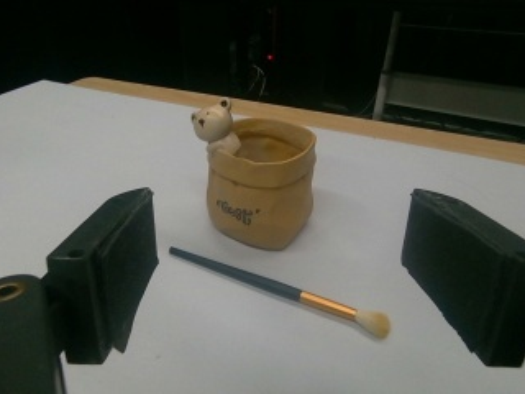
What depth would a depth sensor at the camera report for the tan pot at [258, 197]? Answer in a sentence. Along the camera's viewing axis, the tan pot at [258, 197] is 0.240 m out.
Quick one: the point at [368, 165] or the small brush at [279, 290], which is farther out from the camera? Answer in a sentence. Given the small brush at [279, 290] and the point at [368, 165], the farther one from the lens is the point at [368, 165].
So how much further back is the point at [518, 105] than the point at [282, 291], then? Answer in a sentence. The front-to-back separation from the point at [282, 291] back to the point at [518, 105] is 1.096 m.
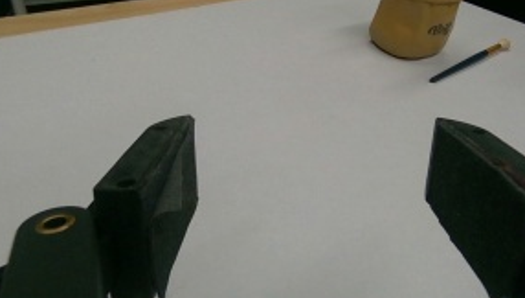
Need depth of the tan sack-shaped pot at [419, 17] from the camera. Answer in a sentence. The range from the camera to the tan sack-shaped pot at [419, 17] is 0.367 m.
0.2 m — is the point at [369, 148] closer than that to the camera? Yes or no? no
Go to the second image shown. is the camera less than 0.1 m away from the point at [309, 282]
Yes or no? no
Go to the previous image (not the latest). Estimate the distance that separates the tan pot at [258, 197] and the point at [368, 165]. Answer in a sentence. A string stretched from the tan pot at [258, 197] to the point at [368, 165] would measure 0.171 m.
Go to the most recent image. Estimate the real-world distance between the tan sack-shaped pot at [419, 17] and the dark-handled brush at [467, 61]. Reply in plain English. Straight-line distance, the tan sack-shaped pot at [419, 17] to the dark-handled brush at [467, 61]: 0.080 m.
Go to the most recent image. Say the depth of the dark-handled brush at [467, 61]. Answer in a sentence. From where the picture was taken, the dark-handled brush at [467, 61] is about 0.401 m away.
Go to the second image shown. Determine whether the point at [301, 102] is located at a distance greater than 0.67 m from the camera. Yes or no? no
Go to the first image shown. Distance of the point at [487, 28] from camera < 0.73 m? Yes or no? no
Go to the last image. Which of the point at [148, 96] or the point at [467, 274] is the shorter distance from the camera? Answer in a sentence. In the comparison between the point at [148, 96] and the point at [467, 274], the closer to the camera is the point at [467, 274].
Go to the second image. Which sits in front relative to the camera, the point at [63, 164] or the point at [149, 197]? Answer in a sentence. Between the point at [63, 164] and the point at [149, 197], the one more in the foreground is the point at [149, 197].
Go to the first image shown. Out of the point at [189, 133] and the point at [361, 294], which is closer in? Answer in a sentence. Measured from the camera, the closer of the point at [189, 133] and the point at [361, 294] is the point at [361, 294].
